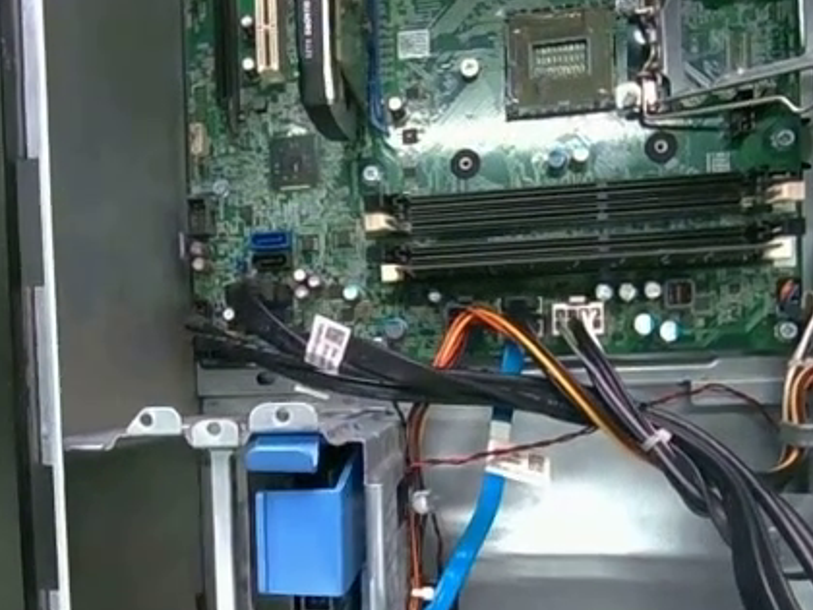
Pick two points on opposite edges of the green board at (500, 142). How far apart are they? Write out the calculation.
Actual size ~ 24.5 cm
Opposite edges: (190, 142), (806, 142)
Size in the image = 806 - 190 = 616 px
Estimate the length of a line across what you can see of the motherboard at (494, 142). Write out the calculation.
Actual size ~ 24.6 cm
Opposite edges: (188, 142), (806, 142)
Size in the image = 806 - 188 = 618 px
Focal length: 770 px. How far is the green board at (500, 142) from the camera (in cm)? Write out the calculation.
Distance from the camera = focal length * actual size / size in the image = 770 * 24.5 / 616 = 30.6 cm
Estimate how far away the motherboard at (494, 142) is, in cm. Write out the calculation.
Distance from the camera = focal length * actual size / size in the image = 770 * 24.6 / 618 = 30.7 cm
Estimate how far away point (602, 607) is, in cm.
32.7
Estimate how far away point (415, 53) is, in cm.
31.8
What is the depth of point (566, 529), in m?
0.33
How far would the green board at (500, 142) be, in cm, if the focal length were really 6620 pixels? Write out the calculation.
Distance from the camera = focal length * actual size / size in the image = 6620 * 24.5 / 616 = 263.3 cm
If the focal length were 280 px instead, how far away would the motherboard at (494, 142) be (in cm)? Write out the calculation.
Distance from the camera = focal length * actual size / size in the image = 280 * 24.6 / 618 = 11.1 cm
